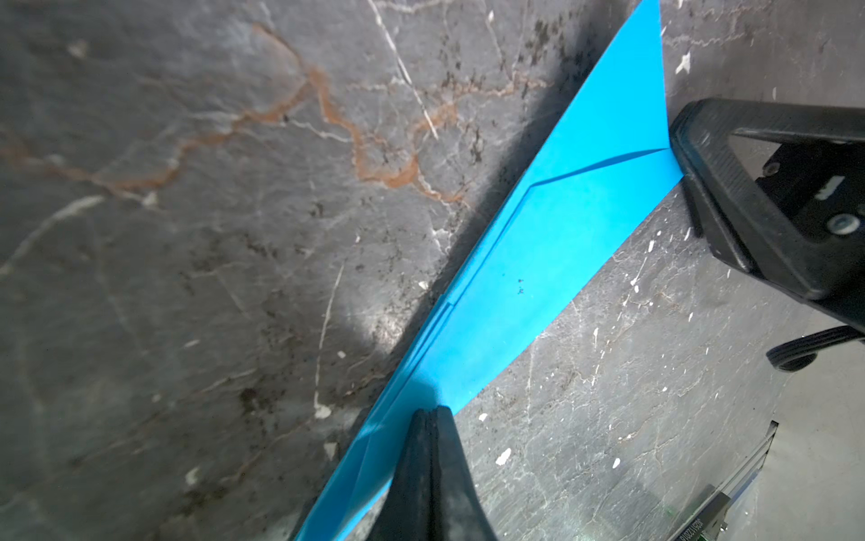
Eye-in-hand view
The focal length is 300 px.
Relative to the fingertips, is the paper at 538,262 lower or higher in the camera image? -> higher
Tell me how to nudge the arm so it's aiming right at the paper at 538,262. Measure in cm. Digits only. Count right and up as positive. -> (3.7, 4.0)
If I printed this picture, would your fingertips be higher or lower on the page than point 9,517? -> higher
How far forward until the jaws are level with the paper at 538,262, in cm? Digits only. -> 3.0
